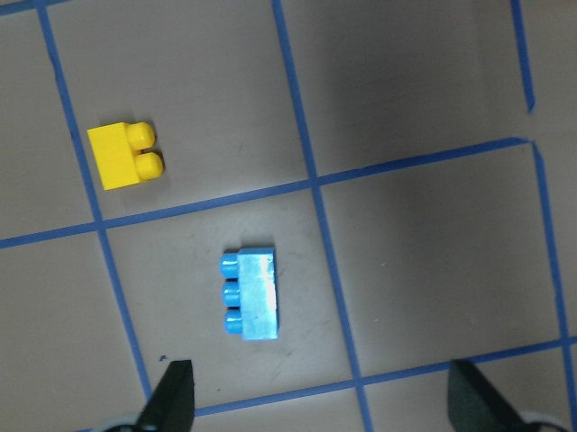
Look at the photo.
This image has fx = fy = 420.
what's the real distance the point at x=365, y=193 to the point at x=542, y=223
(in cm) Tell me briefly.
I'd say 19.6 cm.
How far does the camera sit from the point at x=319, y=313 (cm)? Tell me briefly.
Depth: 47.0 cm.
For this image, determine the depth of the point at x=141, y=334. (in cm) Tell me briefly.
47.5 cm or so.
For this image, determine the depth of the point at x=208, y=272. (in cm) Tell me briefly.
About 46.5 cm from the camera.
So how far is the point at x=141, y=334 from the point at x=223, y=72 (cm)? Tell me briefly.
Looks like 30.4 cm.
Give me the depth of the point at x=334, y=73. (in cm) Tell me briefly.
It's about 43.6 cm away.
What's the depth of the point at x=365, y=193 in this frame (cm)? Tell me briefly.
About 45.2 cm from the camera.
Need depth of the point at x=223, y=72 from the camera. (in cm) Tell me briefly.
Estimated at 43.7 cm.
